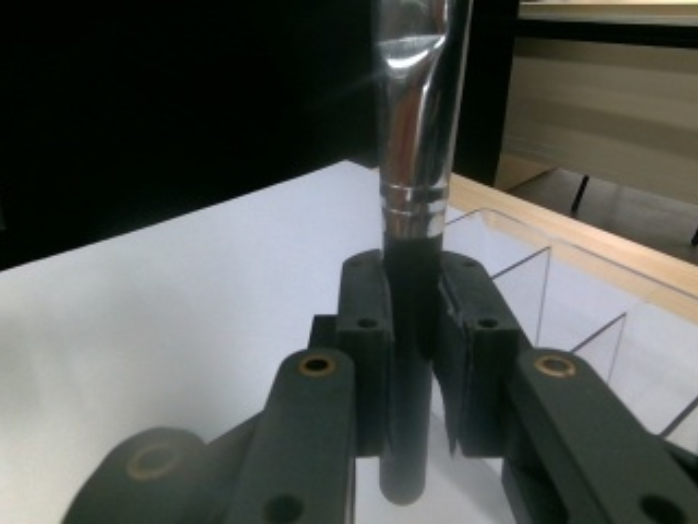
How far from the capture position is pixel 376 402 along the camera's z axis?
7.4 centimetres

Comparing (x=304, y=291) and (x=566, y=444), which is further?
(x=304, y=291)

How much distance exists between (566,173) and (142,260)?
1.969 meters

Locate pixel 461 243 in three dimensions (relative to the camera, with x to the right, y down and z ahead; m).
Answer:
(0.059, -0.010, 0.244)

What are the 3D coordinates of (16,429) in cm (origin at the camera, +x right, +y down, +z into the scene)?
(-19.8, 10.0, 28.8)

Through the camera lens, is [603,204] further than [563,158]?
Yes

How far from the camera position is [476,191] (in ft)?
1.788

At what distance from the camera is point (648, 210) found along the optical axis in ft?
5.525

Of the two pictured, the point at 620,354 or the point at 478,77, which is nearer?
the point at 620,354

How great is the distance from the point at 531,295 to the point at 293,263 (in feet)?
0.759

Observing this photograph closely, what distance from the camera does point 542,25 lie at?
3.500 ft

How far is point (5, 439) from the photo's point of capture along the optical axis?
0.282 meters

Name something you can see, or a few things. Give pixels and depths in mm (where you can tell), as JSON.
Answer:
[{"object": "clear divided box", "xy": [659, 328]}, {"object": "brush", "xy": [413, 140], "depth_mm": 73}]

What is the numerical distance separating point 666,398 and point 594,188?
76.13 inches

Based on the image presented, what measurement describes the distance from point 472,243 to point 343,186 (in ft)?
1.022

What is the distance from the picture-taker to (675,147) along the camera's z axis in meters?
1.212

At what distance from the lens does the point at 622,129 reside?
1.306m

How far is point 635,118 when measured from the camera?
1267 mm
